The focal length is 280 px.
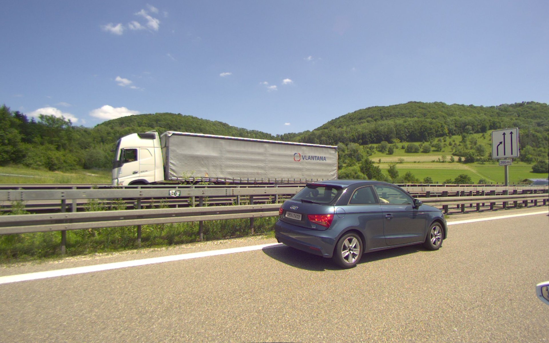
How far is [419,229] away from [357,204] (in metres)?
1.87

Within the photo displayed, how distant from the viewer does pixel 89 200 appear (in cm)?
616

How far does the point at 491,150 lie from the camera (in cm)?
1666

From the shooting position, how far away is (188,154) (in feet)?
59.7

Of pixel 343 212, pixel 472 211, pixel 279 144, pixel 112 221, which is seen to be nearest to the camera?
pixel 343 212

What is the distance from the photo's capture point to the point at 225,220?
7.36 meters

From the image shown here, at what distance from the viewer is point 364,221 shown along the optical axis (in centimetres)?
469

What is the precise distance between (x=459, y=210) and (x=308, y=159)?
11642 millimetres

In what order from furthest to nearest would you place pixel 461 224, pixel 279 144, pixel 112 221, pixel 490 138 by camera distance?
1. pixel 279 144
2. pixel 490 138
3. pixel 461 224
4. pixel 112 221

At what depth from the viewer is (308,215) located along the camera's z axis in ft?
14.0

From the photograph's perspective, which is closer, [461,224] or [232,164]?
[461,224]

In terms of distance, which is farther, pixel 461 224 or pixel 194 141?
pixel 194 141

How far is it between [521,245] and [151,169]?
1661 cm

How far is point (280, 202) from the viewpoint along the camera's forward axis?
4.65m

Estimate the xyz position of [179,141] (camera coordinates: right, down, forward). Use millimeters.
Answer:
(-6041, -1920, 17460)

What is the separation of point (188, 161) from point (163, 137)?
2.22 meters

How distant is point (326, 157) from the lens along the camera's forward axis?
76.6 feet

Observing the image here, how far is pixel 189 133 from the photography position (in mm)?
18155

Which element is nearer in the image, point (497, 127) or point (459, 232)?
point (459, 232)

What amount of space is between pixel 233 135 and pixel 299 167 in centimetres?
589

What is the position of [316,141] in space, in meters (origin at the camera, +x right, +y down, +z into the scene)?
(3.20, -2.43, 22.57)

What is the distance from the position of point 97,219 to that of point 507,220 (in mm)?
12187

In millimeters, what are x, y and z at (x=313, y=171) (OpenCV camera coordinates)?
(2988, -194, 22581)
